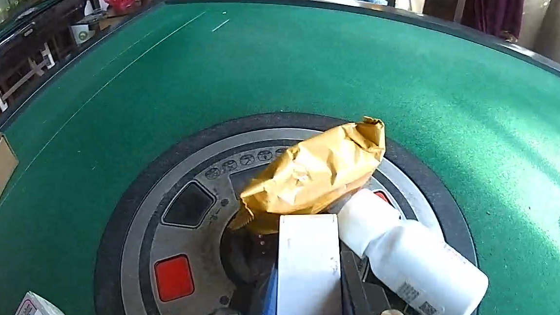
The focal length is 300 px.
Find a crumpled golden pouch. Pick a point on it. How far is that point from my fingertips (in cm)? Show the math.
Where the fingertips would meet: pixel (311, 265), depth ≈ 12.9 cm
Crumpled golden pouch: pixel (317, 172), depth ≈ 12.4 cm
Ahead = object depth - fingertip depth = 12.4 - 12.9 = -0.5 cm
Right of the fingertips ≈ 0.2 cm
Down from the fingertips ≈ -4.0 cm
Straight-line distance = sqrt(ahead^2 + right^2 + down^2) = sqrt((-0.5)^2 + 0.2^2 + (-4.0)^2) = 4.0 cm
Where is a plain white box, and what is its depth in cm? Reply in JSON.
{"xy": [306, 261], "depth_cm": 10.6}
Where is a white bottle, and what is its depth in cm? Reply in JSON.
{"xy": [409, 266], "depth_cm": 12.1}
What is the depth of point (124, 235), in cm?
16.2
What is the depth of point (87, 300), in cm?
13.2
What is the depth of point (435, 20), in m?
0.408
